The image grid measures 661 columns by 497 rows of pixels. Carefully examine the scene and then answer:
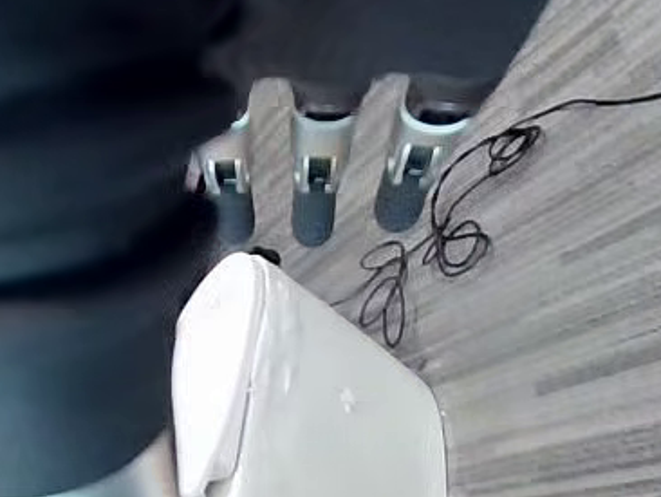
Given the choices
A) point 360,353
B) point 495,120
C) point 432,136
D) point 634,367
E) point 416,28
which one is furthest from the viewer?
point 495,120

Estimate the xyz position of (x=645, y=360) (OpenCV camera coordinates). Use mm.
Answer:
(371, 135, 665)

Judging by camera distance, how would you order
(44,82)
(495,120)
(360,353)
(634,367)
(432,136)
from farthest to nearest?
(495,120) → (360,353) → (634,367) → (432,136) → (44,82)

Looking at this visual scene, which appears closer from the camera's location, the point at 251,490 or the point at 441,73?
the point at 441,73

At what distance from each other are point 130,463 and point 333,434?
2.235ft

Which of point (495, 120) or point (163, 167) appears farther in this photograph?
point (495, 120)

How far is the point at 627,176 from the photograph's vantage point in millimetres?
812

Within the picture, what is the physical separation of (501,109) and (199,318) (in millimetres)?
719

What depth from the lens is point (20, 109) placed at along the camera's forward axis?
0.036 m

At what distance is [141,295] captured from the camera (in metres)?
0.048

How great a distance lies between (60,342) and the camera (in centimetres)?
4.4

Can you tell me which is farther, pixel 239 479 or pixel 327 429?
pixel 327 429

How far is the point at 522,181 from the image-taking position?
0.977m

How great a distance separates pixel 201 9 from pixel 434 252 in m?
1.060

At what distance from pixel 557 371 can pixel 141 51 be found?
79.3 cm

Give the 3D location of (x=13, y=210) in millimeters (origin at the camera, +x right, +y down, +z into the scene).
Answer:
(-23, -3, 39)

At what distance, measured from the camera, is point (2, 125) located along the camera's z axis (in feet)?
0.118

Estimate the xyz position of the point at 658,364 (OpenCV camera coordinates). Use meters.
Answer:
(0.377, 0.136, 0.651)

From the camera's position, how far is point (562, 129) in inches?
37.74

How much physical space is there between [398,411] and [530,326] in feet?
0.753

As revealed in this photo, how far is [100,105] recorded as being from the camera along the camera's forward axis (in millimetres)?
39

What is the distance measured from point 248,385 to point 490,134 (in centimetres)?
73.5

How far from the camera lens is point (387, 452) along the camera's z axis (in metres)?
0.747
